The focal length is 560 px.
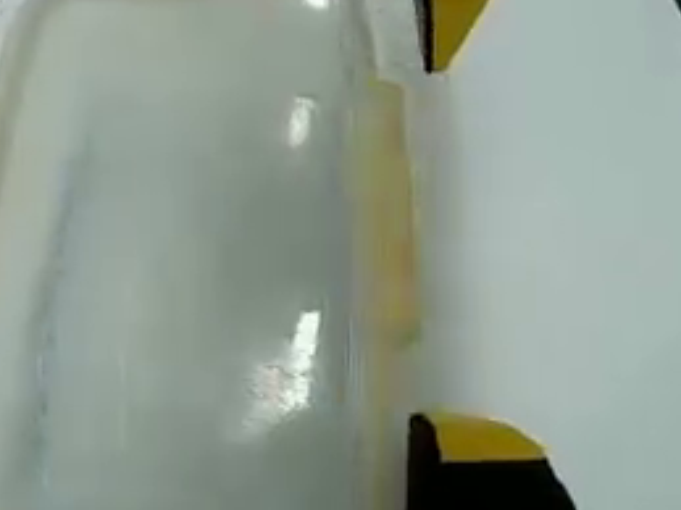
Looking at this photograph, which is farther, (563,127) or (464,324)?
(563,127)

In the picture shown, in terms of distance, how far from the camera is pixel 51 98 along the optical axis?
0.688ft

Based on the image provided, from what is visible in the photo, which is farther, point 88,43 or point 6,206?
point 88,43

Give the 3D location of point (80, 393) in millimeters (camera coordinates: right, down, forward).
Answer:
(-85, 50, 173)

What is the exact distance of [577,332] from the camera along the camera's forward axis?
19.1cm

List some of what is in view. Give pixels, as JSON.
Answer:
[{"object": "lidded container", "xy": [166, 274]}]

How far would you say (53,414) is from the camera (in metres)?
0.169

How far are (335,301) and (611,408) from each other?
113mm

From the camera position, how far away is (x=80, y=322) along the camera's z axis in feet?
0.590

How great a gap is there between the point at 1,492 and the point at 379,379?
13.6 centimetres

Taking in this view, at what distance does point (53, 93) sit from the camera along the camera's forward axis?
0.693ft

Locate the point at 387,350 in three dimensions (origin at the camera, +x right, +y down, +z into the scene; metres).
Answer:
(0.017, 0.032, 0.185)

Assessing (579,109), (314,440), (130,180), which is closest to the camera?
(314,440)

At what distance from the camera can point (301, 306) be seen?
188mm

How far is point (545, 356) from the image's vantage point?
0.617 ft

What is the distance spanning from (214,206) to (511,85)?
5.32 inches

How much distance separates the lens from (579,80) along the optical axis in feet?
0.749

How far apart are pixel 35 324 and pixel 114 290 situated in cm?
3.2
